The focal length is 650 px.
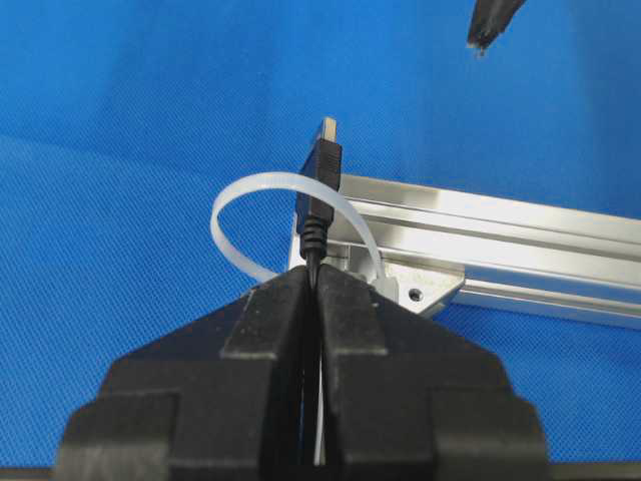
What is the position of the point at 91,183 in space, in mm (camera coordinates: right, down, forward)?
(-86, -25, 248)

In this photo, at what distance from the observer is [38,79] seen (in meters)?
0.274

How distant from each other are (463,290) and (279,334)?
0.132m

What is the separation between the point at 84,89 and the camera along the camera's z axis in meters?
0.274

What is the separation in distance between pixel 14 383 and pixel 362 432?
16.1 cm

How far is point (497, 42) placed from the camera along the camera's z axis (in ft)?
1.059

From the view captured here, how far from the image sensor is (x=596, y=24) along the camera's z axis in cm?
34.0

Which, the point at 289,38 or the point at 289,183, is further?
the point at 289,38

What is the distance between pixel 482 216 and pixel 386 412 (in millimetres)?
153

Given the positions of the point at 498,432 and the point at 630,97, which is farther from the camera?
the point at 630,97

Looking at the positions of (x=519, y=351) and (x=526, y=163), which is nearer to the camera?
(x=519, y=351)

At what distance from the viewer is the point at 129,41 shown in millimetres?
293

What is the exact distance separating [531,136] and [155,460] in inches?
9.98

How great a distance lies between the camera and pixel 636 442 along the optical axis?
0.715 feet

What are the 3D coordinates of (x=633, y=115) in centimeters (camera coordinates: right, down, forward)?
(14.9, -6.3, 30.5)

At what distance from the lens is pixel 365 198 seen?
220mm

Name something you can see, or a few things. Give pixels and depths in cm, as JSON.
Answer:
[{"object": "plug", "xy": [323, 166], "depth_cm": 16.8}]

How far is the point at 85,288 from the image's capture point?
0.736ft
